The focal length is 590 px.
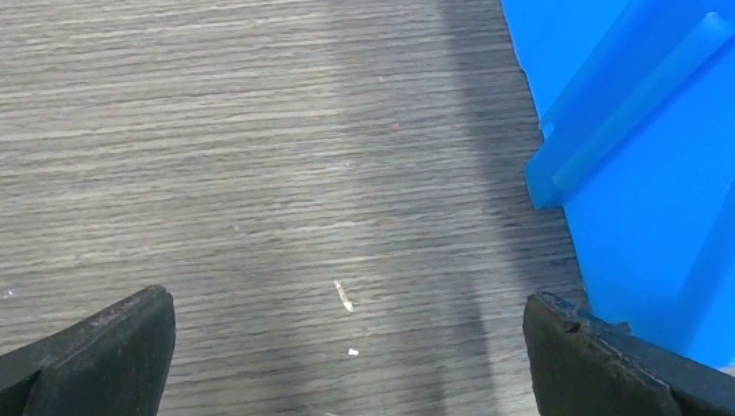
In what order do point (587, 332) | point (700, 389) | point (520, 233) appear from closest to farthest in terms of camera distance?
point (700, 389)
point (587, 332)
point (520, 233)

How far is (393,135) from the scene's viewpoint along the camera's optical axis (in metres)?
0.206

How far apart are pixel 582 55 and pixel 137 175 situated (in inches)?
5.60

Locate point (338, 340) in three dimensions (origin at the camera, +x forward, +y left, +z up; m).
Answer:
(0.178, 0.009, -0.040)

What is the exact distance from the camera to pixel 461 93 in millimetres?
214

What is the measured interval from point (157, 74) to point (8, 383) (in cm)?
14.4

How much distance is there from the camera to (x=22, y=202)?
0.184 meters

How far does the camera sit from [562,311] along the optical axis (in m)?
0.126

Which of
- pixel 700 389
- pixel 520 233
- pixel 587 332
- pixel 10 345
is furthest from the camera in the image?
pixel 520 233

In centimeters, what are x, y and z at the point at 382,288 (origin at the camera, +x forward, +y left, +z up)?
(18.5, -0.5, -2.5)

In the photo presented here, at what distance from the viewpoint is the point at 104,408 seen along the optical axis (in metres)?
0.106

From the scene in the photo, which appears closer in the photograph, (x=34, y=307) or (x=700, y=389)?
(x=700, y=389)

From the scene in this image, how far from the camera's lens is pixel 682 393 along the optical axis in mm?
81

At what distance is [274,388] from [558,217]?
108 millimetres

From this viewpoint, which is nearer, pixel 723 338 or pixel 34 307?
pixel 723 338

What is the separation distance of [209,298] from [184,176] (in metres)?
0.042

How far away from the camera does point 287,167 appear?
0.647ft

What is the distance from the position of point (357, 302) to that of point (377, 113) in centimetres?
6.7

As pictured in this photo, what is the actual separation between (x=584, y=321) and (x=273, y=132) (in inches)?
4.82

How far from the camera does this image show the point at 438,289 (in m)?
0.187

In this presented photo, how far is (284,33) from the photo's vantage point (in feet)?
0.711

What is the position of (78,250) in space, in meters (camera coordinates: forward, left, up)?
(0.180, 0.090, -0.013)

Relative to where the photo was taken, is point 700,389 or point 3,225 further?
point 3,225
